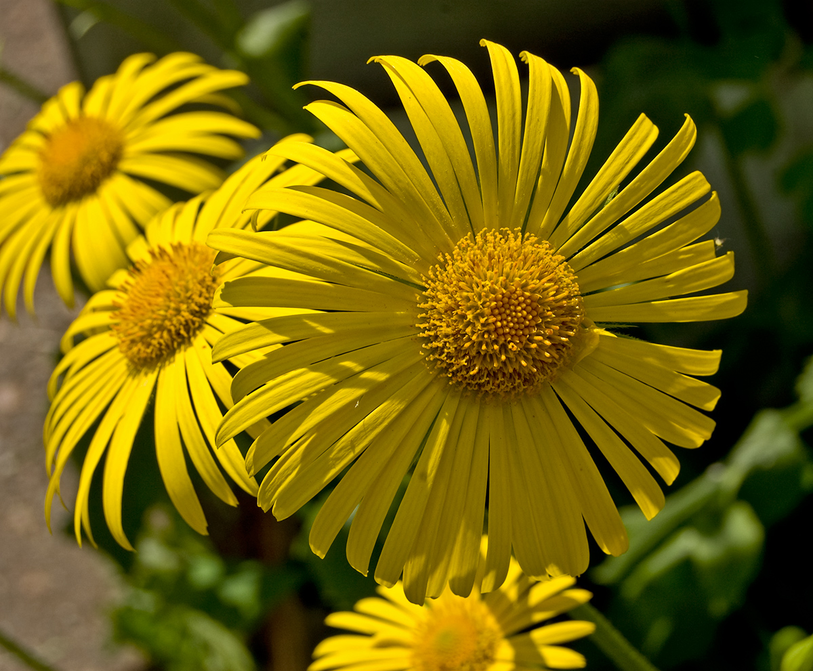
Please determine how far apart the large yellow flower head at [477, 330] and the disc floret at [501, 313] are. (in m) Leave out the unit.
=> 0.003
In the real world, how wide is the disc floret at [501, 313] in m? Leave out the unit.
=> 0.016
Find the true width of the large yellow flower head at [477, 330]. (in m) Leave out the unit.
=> 0.052
